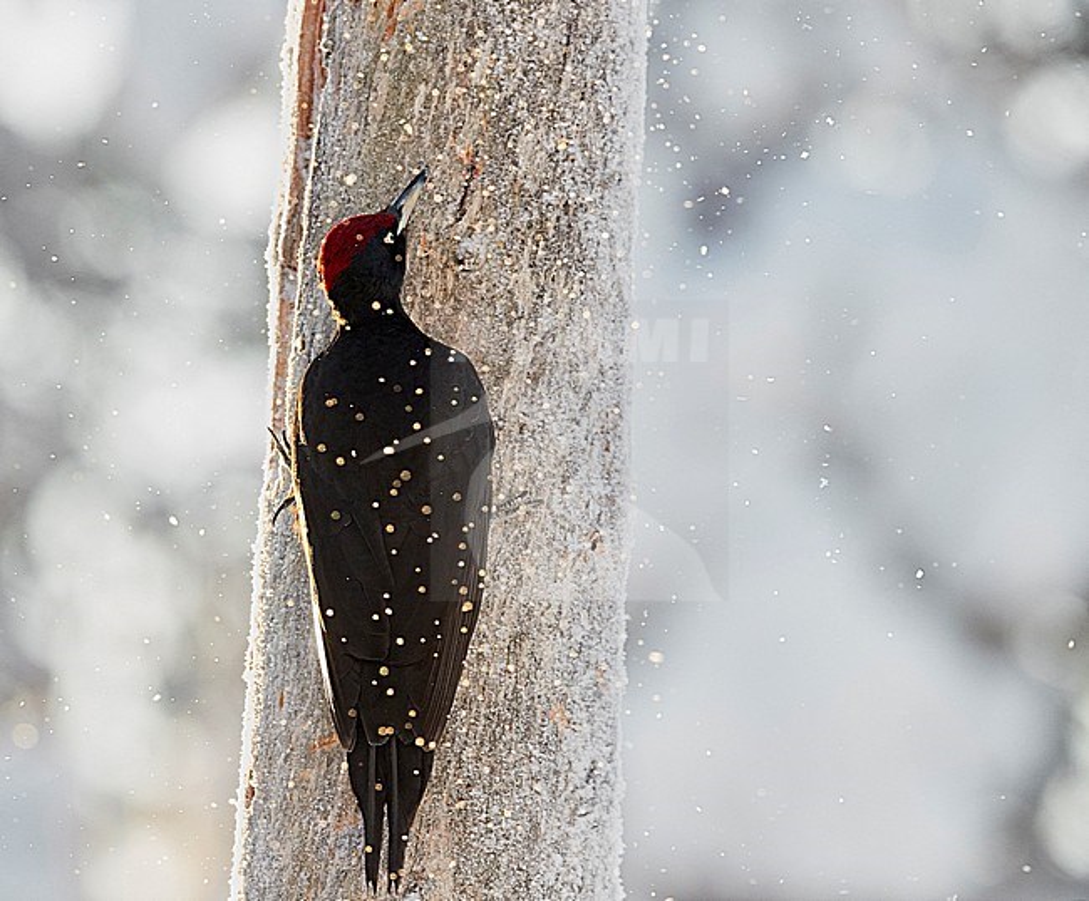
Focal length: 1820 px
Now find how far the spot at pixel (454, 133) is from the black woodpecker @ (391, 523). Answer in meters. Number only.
0.29

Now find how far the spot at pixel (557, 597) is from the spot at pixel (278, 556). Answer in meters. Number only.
0.21

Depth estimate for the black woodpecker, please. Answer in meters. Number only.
1.16

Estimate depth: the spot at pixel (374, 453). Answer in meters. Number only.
1.16

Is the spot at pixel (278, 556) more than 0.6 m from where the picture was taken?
yes

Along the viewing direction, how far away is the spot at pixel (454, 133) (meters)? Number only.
1.27

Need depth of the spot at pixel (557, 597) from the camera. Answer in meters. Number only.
1.25

